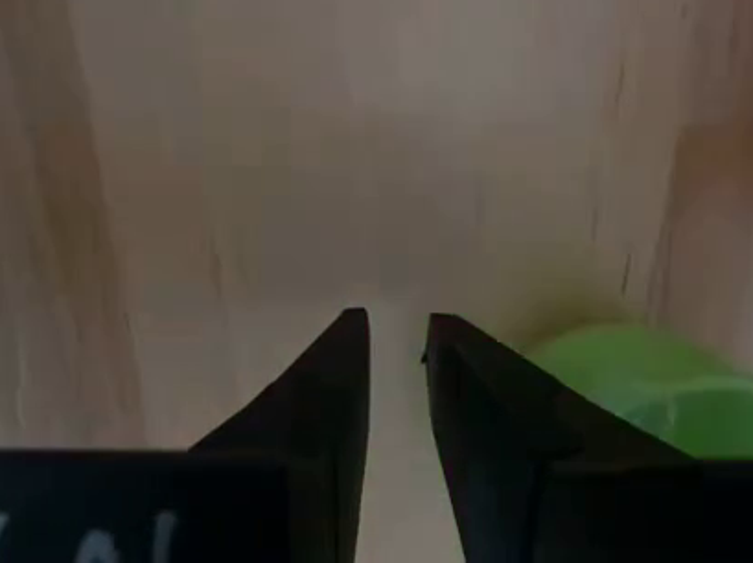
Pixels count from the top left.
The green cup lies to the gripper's right.
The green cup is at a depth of 12.1 centimetres.
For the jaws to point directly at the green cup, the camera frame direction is down.
